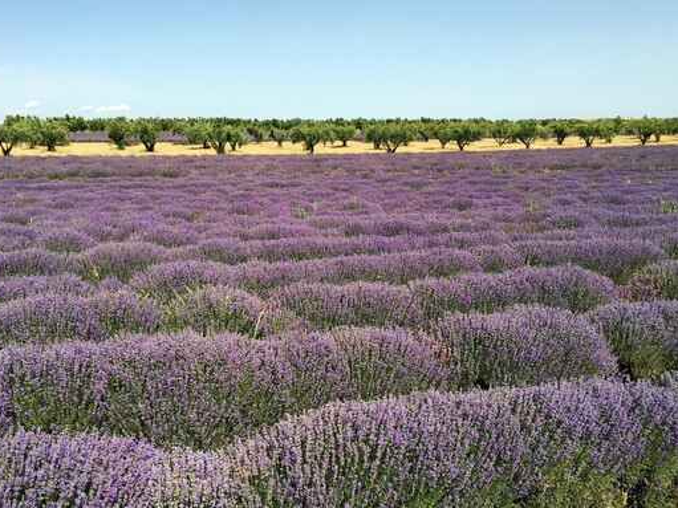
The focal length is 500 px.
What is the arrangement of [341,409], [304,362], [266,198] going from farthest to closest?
[266,198]
[304,362]
[341,409]

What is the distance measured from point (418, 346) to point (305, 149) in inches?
1594

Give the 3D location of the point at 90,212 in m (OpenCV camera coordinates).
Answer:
(-4.37, -0.72, 8.65)

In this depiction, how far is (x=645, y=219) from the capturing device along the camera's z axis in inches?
312

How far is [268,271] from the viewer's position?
481cm

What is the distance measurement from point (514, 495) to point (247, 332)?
6.64ft

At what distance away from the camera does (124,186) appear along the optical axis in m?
13.0

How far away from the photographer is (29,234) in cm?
663

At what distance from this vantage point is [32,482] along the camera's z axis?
164cm

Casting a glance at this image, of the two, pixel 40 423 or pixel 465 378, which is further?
pixel 465 378

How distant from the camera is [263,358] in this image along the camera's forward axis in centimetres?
275

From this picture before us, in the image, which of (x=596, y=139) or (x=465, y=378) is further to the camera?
(x=596, y=139)

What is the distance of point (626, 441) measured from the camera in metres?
2.36

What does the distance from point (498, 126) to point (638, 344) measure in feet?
162

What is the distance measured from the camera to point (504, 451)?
2.18 meters

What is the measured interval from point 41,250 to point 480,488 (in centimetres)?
523

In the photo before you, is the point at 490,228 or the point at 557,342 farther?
the point at 490,228

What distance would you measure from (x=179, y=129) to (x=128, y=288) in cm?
4689

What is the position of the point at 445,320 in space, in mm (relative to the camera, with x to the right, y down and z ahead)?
(723, 453, 3469)

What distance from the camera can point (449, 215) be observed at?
9.02m

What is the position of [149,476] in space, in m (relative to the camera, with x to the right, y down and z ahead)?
(-0.68, 0.79, 1.76)

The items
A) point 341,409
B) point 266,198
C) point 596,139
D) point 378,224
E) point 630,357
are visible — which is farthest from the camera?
point 596,139

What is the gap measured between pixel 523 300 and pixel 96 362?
3350 millimetres
